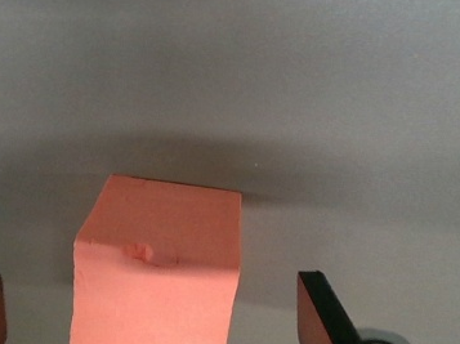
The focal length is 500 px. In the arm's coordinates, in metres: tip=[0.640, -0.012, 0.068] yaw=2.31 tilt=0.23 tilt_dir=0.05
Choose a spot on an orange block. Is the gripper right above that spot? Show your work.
Orange block: at (157, 253)
Going straight down, the gripper lands at: (168, 230)
Gap right in the picture ≈ -0.002 m
Gap up in the picture ≈ -0.004 m
Picture right, in the arm's axes = (cos(yaw), sin(yaw)) = (cos(2.31), sin(2.31)) = (-0.674, 0.739)
Picture up, in the arm's axes = (-sin(yaw), cos(yaw)) = (-0.739, -0.674)
Move = gap right × picture right + gap up × picture up = -0.002 × (-0.674, 0.739) + (-0.004) × (-0.739, -0.674) = (0.004, 0.001) m
Target = tip + move = (0.640, -0.012) + (0.004, 0.001) = (0.644, -0.011) m
Length of the move = √(0.004² + 0.001²) = 0.004 m
Lined up (within 0.02 m)? 0.004 < 0.02, so yes
